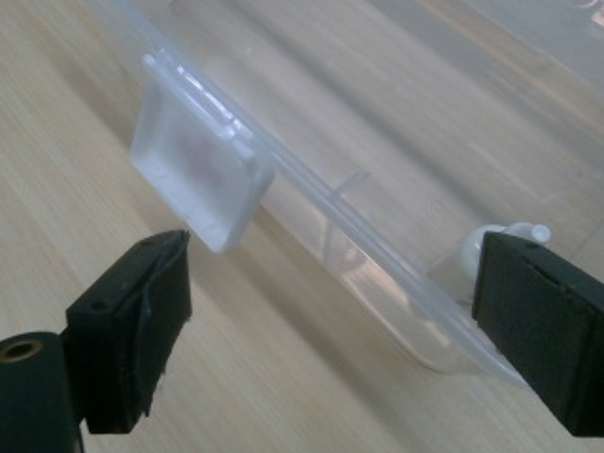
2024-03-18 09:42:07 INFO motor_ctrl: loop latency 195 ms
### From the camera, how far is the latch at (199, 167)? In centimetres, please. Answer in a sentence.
Along the camera's viewing axis, the latch at (199, 167) is 17.2 cm out.

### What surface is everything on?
Everything is on a light surface with a wood-grain look.

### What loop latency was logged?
195 ms

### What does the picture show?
Two black gripper fingers are near the edge of a clear plastic container that has a white plastic flap on its side and a small white object inside.

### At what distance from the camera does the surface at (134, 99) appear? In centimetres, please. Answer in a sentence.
Seen from the camera, the surface at (134, 99) lies at a depth of 26.4 cm.

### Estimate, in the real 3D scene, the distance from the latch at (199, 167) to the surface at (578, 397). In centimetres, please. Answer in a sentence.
From the latch at (199, 167) to the surface at (578, 397) it is 14.7 cm.

